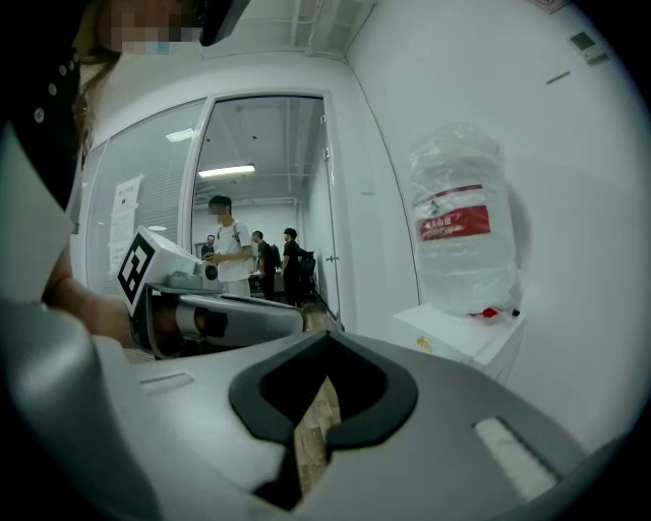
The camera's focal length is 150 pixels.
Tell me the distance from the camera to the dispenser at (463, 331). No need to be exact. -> 10 inches.
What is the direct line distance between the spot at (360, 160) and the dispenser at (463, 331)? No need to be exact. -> 40 inches.
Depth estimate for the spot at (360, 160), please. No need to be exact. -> 34 inches.
